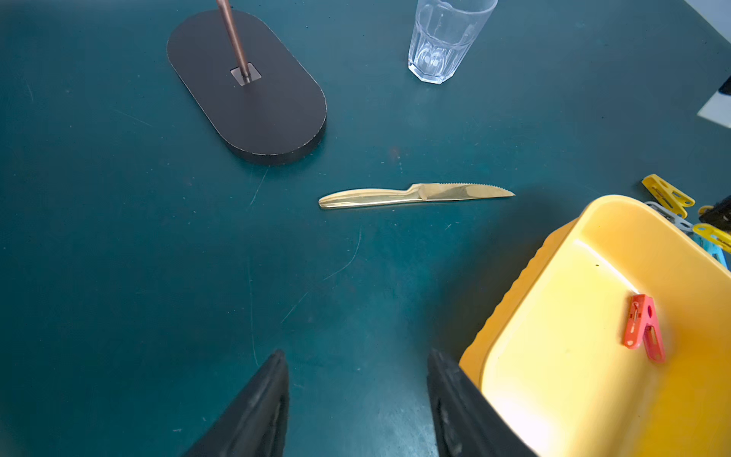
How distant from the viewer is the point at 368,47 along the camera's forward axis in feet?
1.140

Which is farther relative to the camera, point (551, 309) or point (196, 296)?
point (551, 309)

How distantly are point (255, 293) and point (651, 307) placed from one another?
0.377 metres

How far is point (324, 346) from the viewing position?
21.4 centimetres

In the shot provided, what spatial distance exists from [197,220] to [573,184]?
41.5cm

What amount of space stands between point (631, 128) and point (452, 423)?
1.558ft

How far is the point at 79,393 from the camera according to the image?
185mm

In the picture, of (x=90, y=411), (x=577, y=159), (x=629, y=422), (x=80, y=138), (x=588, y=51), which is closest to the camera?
(x=90, y=411)

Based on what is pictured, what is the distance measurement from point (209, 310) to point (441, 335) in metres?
0.200

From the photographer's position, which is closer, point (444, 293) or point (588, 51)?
point (444, 293)

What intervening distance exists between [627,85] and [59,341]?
28.09 inches

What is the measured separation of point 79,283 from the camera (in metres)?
0.209

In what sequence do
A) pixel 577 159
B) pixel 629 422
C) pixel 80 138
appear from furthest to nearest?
pixel 577 159, pixel 80 138, pixel 629 422

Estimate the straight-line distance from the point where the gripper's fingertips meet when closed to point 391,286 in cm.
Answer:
14.6

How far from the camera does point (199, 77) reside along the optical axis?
0.909ft

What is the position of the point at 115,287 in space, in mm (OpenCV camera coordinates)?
(-204, 50, 211)

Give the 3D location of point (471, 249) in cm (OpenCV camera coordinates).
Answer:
(11.2, 2.5, 26.1)

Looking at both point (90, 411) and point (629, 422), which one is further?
point (629, 422)

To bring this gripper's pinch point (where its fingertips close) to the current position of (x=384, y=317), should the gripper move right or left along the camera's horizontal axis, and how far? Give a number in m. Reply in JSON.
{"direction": "right", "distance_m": 0.020}

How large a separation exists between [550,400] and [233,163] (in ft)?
1.172

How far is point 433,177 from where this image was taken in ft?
0.938

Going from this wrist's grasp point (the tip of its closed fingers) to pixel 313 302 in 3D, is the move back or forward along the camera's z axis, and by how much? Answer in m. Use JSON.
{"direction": "forward", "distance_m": 0.130}

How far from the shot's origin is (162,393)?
0.624ft

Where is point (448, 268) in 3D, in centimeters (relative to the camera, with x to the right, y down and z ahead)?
(8.5, 4.1, 25.1)

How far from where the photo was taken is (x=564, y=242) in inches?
8.29

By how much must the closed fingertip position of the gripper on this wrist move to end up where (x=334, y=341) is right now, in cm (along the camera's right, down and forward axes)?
(-2.4, 4.3, 12.1)

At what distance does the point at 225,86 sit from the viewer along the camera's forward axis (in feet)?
0.904
